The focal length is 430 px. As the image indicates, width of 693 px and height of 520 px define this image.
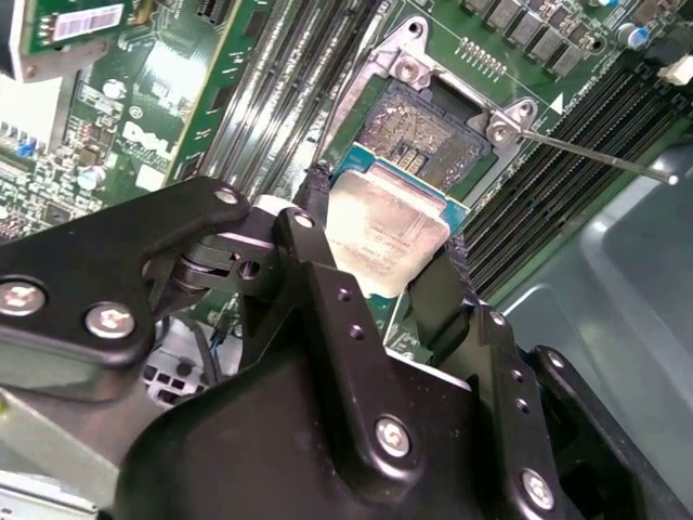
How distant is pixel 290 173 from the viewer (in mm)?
193

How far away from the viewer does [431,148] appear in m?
0.185

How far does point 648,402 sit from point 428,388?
0.353 ft

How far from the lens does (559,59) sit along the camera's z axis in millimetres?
157

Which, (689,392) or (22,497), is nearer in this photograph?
(689,392)

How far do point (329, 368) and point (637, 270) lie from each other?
162mm

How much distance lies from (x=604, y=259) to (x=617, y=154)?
0.046 metres

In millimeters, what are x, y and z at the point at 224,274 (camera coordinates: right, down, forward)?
(-29, 4, 104)

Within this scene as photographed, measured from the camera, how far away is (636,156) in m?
0.180

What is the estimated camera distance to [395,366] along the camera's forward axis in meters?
0.086

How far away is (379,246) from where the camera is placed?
0.490ft

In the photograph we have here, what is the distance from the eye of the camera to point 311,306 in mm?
81

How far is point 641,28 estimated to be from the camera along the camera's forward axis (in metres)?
0.152

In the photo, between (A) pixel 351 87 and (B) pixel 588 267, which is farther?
(B) pixel 588 267

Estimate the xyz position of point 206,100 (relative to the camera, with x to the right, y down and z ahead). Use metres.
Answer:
(-0.049, -0.056, 0.151)

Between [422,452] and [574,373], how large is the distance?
0.069m

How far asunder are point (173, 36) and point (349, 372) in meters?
0.157

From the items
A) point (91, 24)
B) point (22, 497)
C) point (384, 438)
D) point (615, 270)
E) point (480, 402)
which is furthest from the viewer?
point (22, 497)

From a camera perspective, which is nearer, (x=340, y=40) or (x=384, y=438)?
(x=384, y=438)

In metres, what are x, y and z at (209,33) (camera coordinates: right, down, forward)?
(-0.052, -0.086, 0.163)

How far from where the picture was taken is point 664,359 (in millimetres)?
147

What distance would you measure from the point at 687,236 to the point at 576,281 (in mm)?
46

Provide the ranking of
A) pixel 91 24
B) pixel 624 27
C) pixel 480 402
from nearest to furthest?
1. pixel 480 402
2. pixel 91 24
3. pixel 624 27
